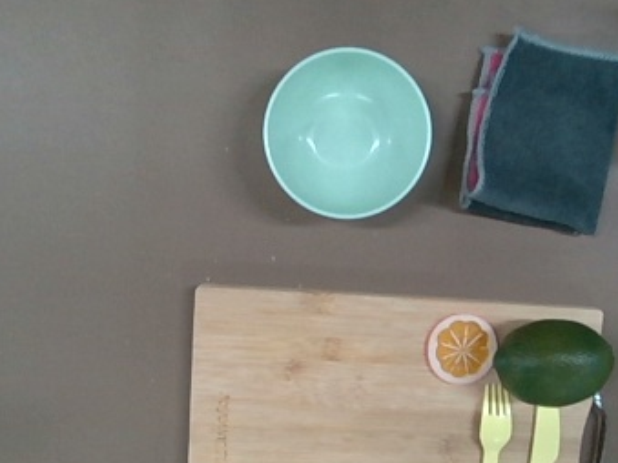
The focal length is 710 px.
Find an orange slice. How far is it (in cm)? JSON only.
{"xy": [460, 343], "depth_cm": 56.7}
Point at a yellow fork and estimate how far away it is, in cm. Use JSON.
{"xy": [496, 405], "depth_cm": 57.3}
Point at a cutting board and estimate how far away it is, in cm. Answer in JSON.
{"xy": [334, 456], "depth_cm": 58.0}
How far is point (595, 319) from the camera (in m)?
0.577
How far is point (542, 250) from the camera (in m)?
0.576
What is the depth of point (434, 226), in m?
0.570
